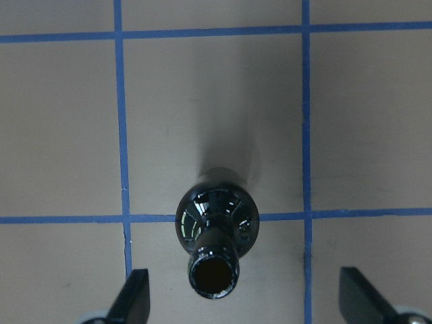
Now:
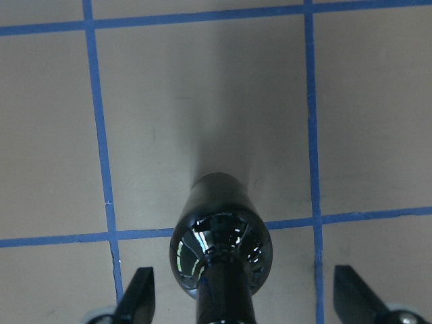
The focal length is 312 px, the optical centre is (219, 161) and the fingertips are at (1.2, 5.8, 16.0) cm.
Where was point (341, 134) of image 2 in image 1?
[331, 139]
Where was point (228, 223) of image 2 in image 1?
[224, 197]
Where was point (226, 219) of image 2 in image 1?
[223, 194]
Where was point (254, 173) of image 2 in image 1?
[253, 169]
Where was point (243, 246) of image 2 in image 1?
[235, 215]
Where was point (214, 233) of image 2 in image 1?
[212, 204]
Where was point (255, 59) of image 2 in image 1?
[257, 70]
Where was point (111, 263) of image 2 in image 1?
[123, 243]
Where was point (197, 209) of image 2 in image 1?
[199, 186]
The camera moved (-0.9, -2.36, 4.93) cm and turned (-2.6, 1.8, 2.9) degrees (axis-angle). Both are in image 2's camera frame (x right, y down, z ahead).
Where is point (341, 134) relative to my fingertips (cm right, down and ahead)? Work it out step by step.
Same point in image 1: (331, 139)
Lens distortion: small
Without the rotation = (331, 139) rotated by (2.6, -1.8, -2.9) degrees = (319, 120)
Parallax in x = 319 - 341 = -22 px
Pixels from centre = 319 - 219 = 100 px
Depth = (focal length * move right - pixels from centre * move ahead) / parallax = (312 * (-0.9) - 100 * 4.93) / (-22) = (-280.8 - 493) / (-22) = -773.8 / (-22) = 35.2 cm
Right of the camera = (x - centre x) * depth / focal length = (341 - 219) * 35.2 / 312 = 13.8 cm
Down from the camera = (y - centre y) * depth / focal length = (134 - 161) * 35.2 / 312 = -3.0 cm
From the fingertips = (right, down, depth) - fingertips = (13.8, -3.0, 35.2) - (1.2, 5.8, 16.0) = (12.6, -8.8, 19.2) cm
Would closing now pinch that exact spot? no
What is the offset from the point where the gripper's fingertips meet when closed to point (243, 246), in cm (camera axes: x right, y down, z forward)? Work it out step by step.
Same point in image 1: (235, 215)
Lens distortion: small
Without the rotation = (235, 215) rotated by (2.6, -1.8, -2.9) degrees = (227, 200)
Parallax in y = 200 - 246 = -46 px
Pixels from centre = 200 - 161 = 39 px
Depth = (focal length * move down - pixels from centre * move ahead) / parallax = (312 * (-2.36) - 39 * 4.93) / (-46) = (-736.32 - 192.27) / (-46) = -928.59 / (-46) = 20.2 cm
Right of the camera = (x - centre x) * depth / focal length = (243 - 219) * 20.2 / 312 = 1.6 cm
Down from the camera = (y - centre y) * depth / focal length = (246 - 161) * 20.2 / 312 = 5.5 cm
From the fingertips = (right, down, depth) - fingertips = (1.6, 5.5, 20.2) - (1.2, 5.8, 16.0) = (0.4, -0.3, 4.2) cm
Would closing now pinch that exact spot? no
